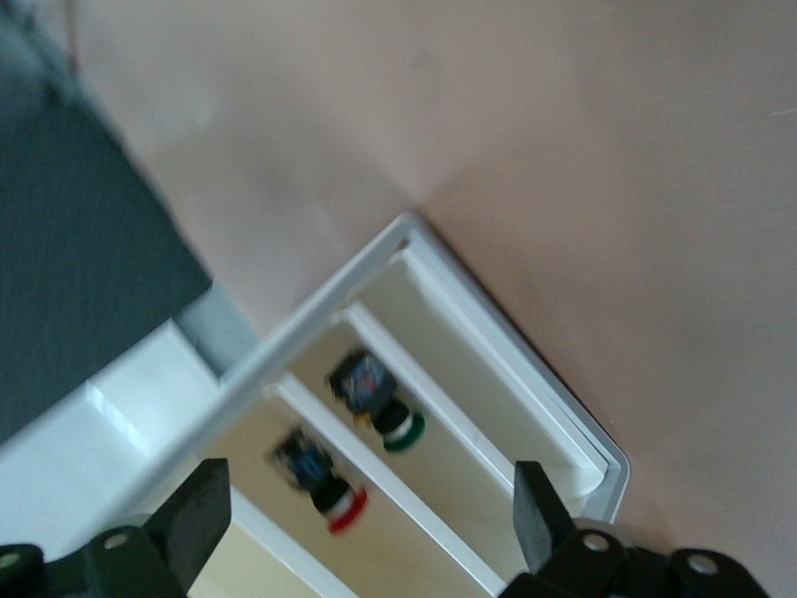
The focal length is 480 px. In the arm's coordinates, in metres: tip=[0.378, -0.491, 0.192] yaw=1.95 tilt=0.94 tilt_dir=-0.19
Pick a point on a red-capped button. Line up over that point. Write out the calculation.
Red-capped button: pixel (326, 484)
Going straight down, the gripper lands at: (588, 198)
Offset right in the image ≈ -0.082 m
Offset up in the image ≈ -0.181 m
Image right, in the arm's axes = (cos(yaw), sin(yaw)) = (cos(1.95), sin(1.95)) = (-0.370, 0.929)
Image up, in the arm's axes = (-sin(yaw), cos(yaw)) = (-0.929, -0.370)
Move = offset right × image right + offset up × image up = -0.082 × (-0.370, 0.929) + (-0.181) × (-0.929, -0.370) = (0.198, -0.009) m
Goal = tip + move = (0.378, -0.491) + (0.198, -0.009) = (0.576, -0.500) m
Length of the move = √(0.198² + (-0.009)²) = 0.198 m
Lined up before moving (within 0.02 m)? 0.198 ≥ 0.02, so no
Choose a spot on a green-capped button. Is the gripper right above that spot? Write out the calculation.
Green-capped button: pixel (380, 404)
Going straight down, the gripper lands at: (588, 198)
Offset right in the image ≈ -0.074 m
Offset up in the image ≈ -0.143 m
Image right, in the arm's axes = (cos(yaw), sin(yaw)) = (cos(1.95), sin(1.95)) = (-0.370, 0.929)
Image up, in the arm's axes = (-sin(yaw), cos(yaw)) = (-0.929, -0.370)
Move = offset right × image right + offset up × image up = -0.074 × (-0.370, 0.929) + (-0.143) × (-0.929, -0.370) = (0.160, -0.016) m
Goal = tip + move = (0.378, -0.491) + (0.160, -0.016) = (0.538, -0.507) m
Length of the move = √(0.160² + (-0.016)²) = 0.161 m
Lined up (within 0.02 m)? 0.161 ≥ 0.02, so no
